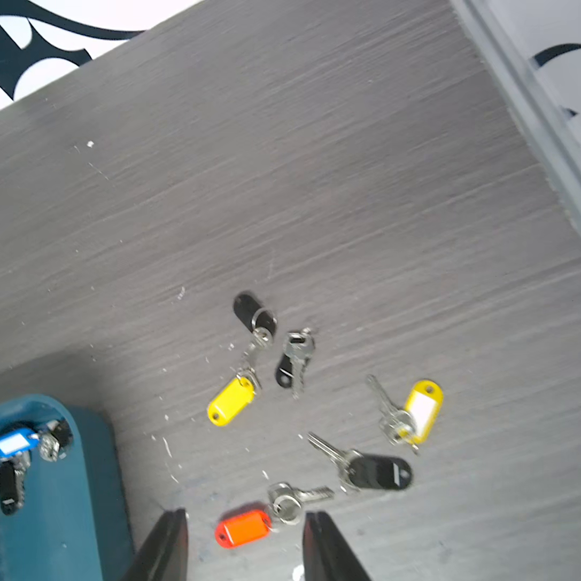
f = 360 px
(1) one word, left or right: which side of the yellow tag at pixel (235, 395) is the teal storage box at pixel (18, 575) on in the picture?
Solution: Left.
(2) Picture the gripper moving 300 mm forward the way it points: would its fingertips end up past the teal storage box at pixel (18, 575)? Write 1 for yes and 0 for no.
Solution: 1
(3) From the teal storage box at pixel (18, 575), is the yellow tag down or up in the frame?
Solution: Up.
